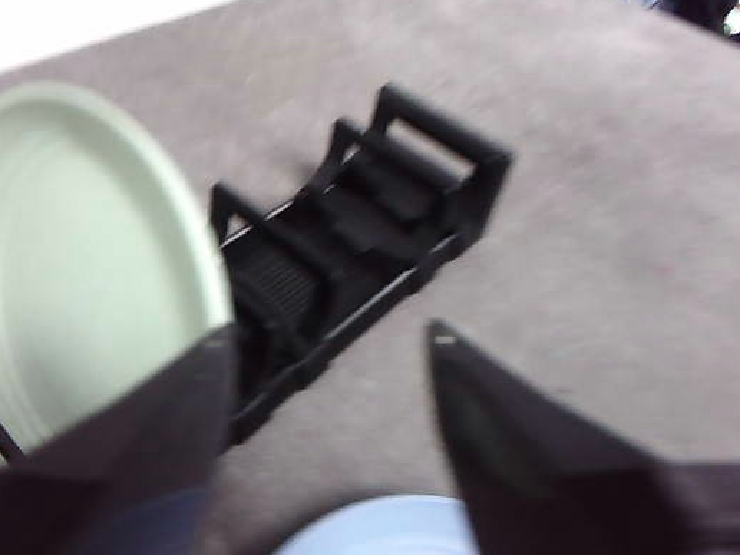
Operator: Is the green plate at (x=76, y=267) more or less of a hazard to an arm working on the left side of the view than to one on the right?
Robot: more
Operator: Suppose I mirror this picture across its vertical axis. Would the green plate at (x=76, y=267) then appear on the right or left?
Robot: right
